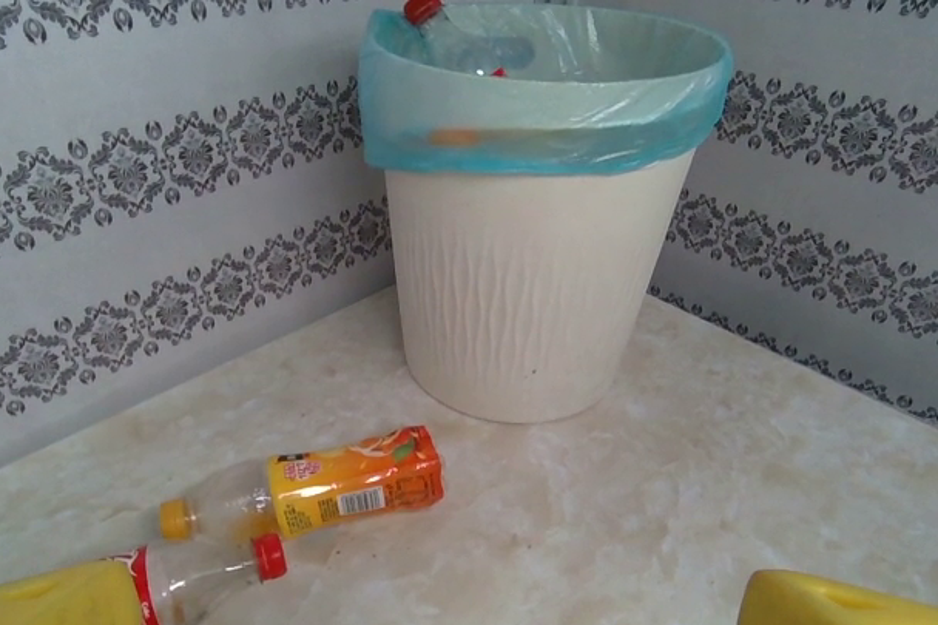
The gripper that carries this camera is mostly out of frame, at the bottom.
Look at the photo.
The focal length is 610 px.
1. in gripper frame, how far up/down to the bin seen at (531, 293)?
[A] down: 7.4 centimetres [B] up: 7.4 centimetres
A
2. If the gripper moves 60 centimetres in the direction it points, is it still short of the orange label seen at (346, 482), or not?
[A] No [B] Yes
A
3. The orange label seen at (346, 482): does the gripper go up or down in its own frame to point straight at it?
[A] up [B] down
B
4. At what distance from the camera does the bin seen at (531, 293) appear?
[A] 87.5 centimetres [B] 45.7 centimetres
B
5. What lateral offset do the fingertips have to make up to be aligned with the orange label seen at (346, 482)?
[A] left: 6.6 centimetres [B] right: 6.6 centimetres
A
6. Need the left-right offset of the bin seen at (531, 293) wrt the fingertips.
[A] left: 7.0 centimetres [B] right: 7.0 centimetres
B
